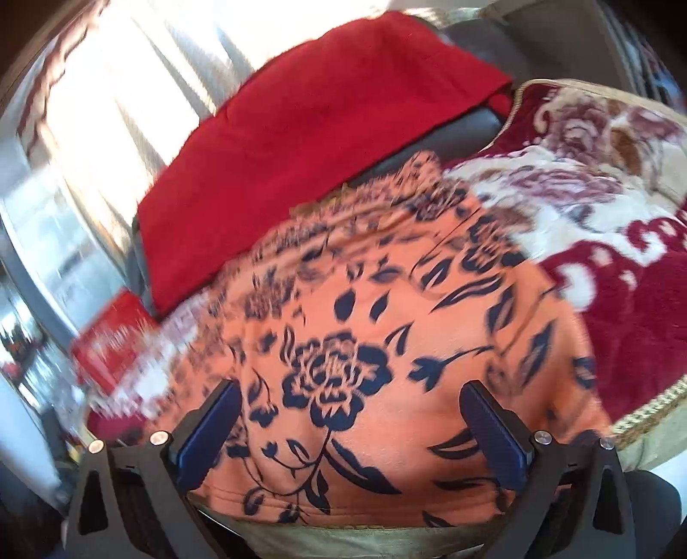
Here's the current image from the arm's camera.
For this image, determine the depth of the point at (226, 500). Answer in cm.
14.2 cm
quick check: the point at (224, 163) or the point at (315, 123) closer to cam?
The point at (315, 123)
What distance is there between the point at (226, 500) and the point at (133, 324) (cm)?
75.7 cm
